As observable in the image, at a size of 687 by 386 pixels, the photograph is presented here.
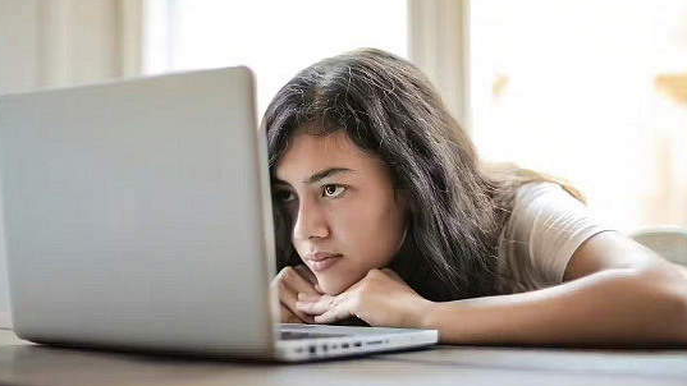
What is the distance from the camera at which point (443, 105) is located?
1.54 metres

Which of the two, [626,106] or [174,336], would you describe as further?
[626,106]

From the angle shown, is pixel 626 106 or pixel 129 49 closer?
pixel 626 106

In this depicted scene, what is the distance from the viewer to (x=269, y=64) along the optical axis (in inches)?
104

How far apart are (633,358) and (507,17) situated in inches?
60.4

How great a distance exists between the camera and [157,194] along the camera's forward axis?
0.83 m

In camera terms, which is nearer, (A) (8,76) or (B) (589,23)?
(B) (589,23)

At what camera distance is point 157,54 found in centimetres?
283

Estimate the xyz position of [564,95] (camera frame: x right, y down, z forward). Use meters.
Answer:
(0.48, -0.21, 2.24)

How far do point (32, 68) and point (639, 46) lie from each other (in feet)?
4.96

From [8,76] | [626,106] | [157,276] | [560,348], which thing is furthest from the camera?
[8,76]

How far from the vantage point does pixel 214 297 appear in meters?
0.80

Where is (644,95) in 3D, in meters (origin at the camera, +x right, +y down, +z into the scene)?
(0.62, -0.20, 2.15)

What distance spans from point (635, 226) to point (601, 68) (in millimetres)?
341

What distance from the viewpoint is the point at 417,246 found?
1472 millimetres

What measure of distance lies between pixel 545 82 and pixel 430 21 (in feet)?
1.03

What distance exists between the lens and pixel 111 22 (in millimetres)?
2842

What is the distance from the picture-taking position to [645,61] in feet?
7.08

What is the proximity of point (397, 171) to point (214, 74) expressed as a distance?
67cm

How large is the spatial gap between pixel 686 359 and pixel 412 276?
62 cm

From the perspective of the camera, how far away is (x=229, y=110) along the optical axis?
77 centimetres

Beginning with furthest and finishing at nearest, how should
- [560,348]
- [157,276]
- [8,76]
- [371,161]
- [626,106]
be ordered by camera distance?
[8,76], [626,106], [371,161], [560,348], [157,276]

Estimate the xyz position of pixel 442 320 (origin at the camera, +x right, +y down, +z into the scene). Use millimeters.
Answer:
(103, 134, 1087)
